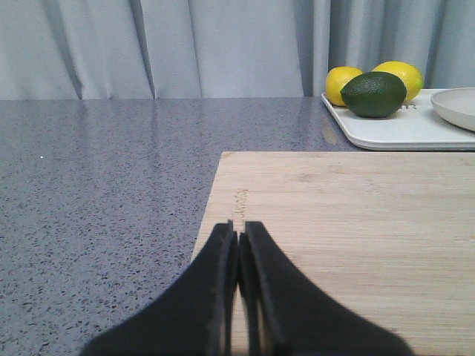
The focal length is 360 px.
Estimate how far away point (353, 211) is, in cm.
26.5
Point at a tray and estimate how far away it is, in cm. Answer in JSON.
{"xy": [414, 129], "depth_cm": 47.5}
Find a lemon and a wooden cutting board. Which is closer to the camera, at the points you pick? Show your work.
Lemon: at (338, 76), depth ≈ 56.3 cm
Wooden cutting board: at (376, 225), depth ≈ 24.7 cm
Compare the depths: 24.7 < 56.3
Closer: wooden cutting board
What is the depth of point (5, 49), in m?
0.64
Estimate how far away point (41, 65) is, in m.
0.65
